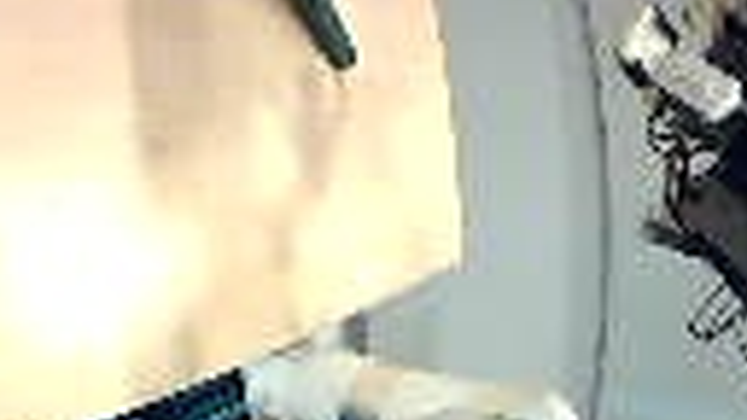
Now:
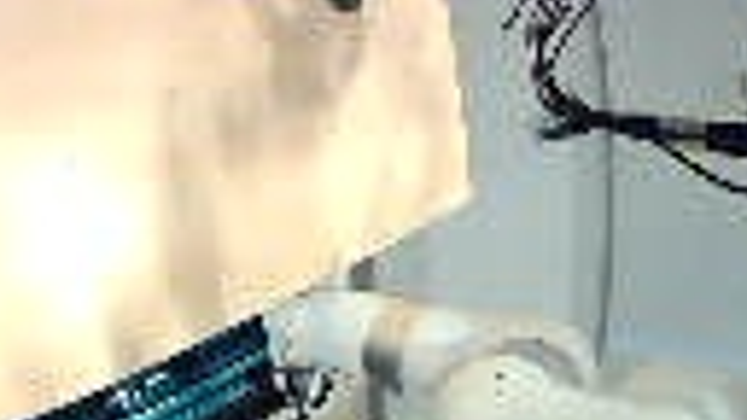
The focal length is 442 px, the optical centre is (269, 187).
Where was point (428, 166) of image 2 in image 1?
[418, 230]
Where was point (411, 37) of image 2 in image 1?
[406, 99]
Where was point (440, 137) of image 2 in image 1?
[432, 201]
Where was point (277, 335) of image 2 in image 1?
[254, 390]
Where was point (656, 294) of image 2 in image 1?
[648, 355]
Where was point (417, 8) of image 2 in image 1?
[413, 70]
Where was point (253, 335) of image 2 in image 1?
[231, 388]
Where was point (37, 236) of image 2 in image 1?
[20, 277]
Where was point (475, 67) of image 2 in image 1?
[472, 132]
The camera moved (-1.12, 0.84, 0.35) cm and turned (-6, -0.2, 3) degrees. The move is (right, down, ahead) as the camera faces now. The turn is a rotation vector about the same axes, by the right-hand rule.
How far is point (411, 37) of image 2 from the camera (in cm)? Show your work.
In image 1: (406, 99)
Lens distortion: too large to triangulate
Estimated depth ≈ 58.4 cm
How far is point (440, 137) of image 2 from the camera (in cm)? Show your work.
In image 1: (432, 201)
Lens distortion: small
Without the rotation = (432, 201) rotated by (6, 0.2, -3) degrees = (434, 146)
Disparity in y = 146 - 137 = 9 px, too small to triangulate
Estimated depth ≈ 63.6 cm
